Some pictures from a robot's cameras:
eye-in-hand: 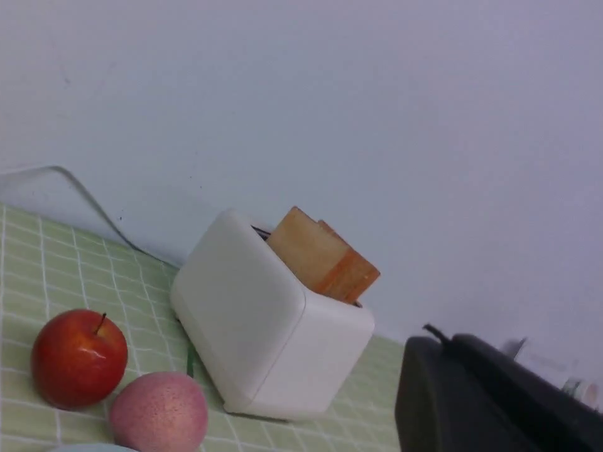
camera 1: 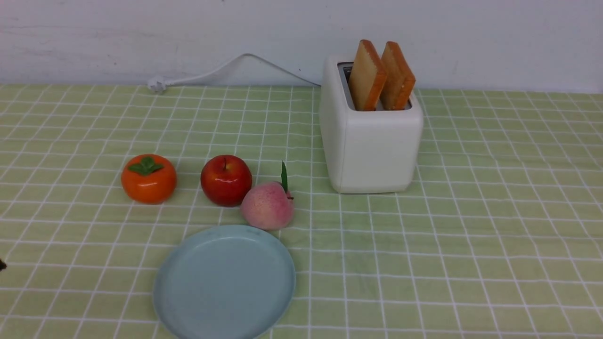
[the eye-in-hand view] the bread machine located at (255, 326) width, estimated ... 149mm
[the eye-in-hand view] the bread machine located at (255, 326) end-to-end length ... 241mm
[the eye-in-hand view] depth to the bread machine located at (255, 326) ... 585mm
